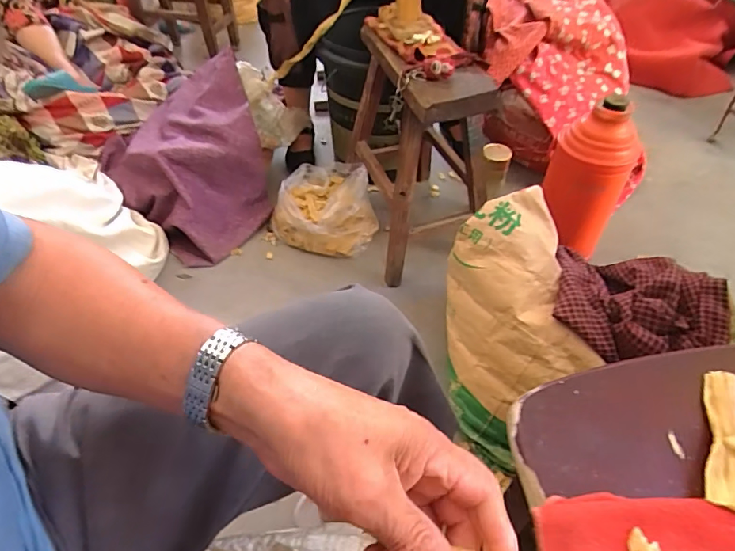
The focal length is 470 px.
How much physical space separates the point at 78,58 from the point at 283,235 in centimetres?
105.8

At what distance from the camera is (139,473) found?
358 millimetres

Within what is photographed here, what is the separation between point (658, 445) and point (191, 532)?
37.6cm

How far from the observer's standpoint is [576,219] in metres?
1.03

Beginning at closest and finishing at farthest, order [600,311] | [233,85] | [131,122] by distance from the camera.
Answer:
[600,311]
[233,85]
[131,122]

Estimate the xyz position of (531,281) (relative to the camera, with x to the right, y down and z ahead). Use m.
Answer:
(0.253, 0.009, 0.719)

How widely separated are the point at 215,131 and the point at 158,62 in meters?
0.73

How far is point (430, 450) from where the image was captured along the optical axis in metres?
0.23

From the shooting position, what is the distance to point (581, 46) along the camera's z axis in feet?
3.98

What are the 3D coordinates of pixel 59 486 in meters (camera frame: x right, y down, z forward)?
(-0.230, 0.157, 0.348)

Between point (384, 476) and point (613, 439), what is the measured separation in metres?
0.24

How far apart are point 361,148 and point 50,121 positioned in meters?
0.94

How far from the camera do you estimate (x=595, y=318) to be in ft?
2.28

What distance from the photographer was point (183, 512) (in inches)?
14.50

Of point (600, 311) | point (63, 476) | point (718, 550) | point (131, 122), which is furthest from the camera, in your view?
point (131, 122)

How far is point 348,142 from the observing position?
4.141 ft

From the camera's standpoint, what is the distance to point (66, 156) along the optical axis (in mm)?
1374

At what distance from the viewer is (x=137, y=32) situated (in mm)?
1627

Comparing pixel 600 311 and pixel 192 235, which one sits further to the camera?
pixel 192 235

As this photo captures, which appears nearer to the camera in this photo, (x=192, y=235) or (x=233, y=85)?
(x=192, y=235)

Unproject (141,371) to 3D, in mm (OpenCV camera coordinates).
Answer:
(-129, 55, 266)

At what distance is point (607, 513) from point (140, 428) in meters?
0.34

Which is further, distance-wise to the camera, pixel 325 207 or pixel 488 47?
pixel 488 47
